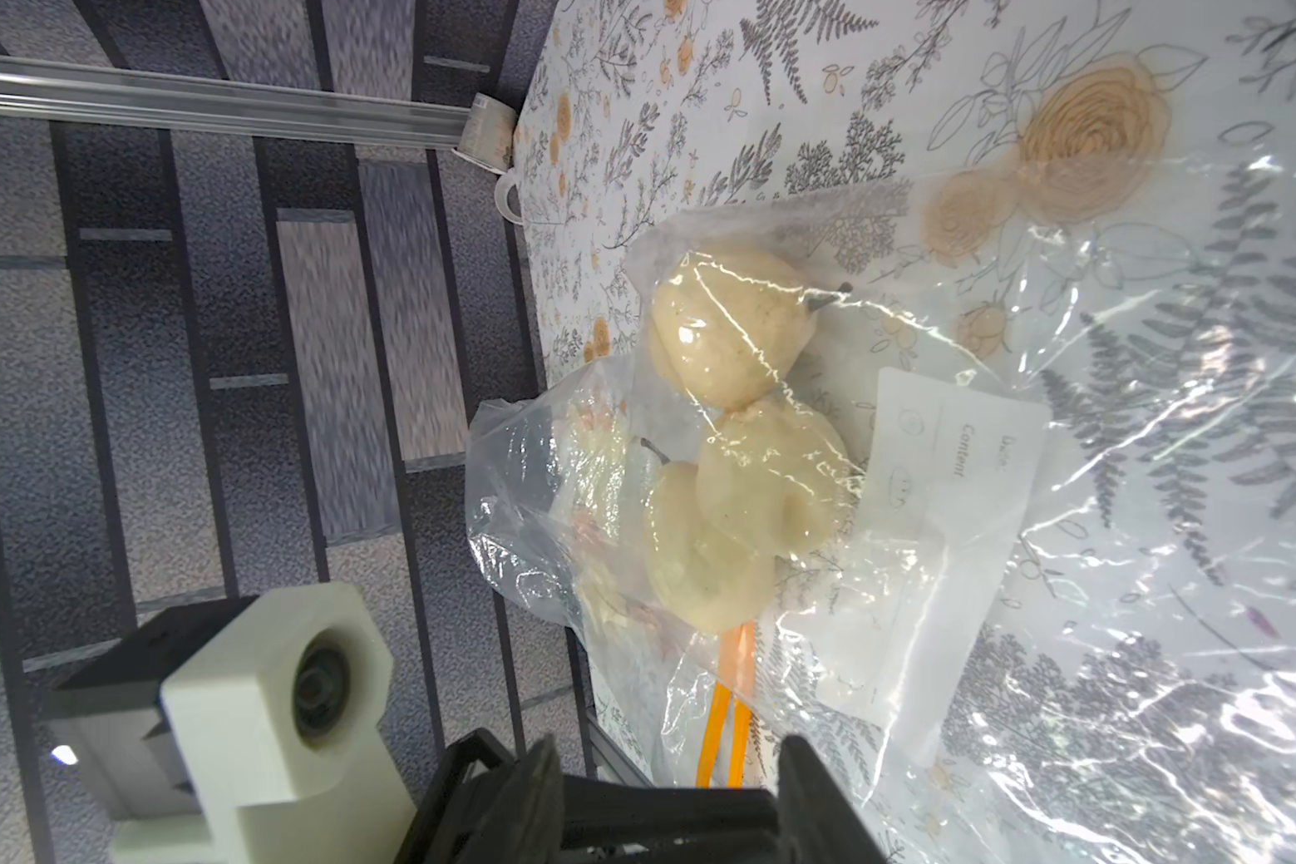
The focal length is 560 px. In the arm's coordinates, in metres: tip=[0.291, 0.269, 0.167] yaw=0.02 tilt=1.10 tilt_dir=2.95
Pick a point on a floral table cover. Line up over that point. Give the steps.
Floral table cover: pixel (1188, 776)
Spot straight below the gripper: (1144, 563)
Offset right in the picture ≈ 0.022 m
Offset up in the picture ≈ -0.053 m
Picture right, in the arm's axes = (cos(yaw), sin(yaw)) = (cos(0.02), sin(0.02)) = (1.000, 0.020)
Picture up, in the arm's axes = (-sin(yaw), cos(yaw)) = (-0.020, 1.000)
Move = offset right · picture right + offset up · picture up = 0.022 · (1.000, 0.020) + (-0.053) · (-0.020, 1.000) = (0.023, -0.053) m
Goal = tip + move = (0.291, 0.269) + (0.023, -0.053) = (0.314, 0.216) m
Distance to move = √(0.023² + (-0.053)²) = 0.058 m
Lined up to begin with (within 0.02 m)? 0.058 ≥ 0.02, so no
